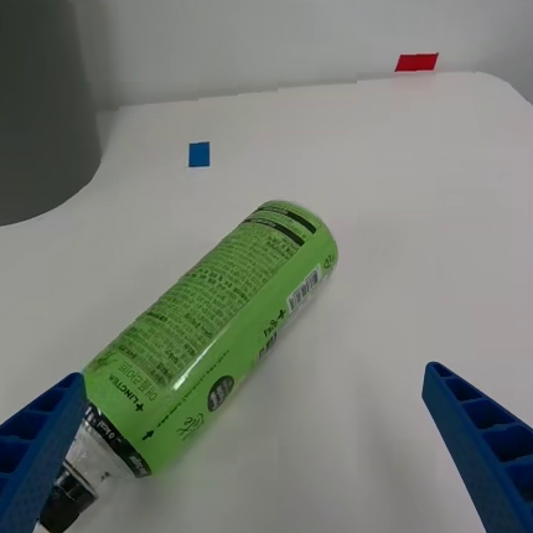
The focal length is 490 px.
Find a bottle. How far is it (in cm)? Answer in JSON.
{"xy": [146, 396], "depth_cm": 21.5}
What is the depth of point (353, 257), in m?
0.348
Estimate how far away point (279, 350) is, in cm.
29.7
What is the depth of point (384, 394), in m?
0.273
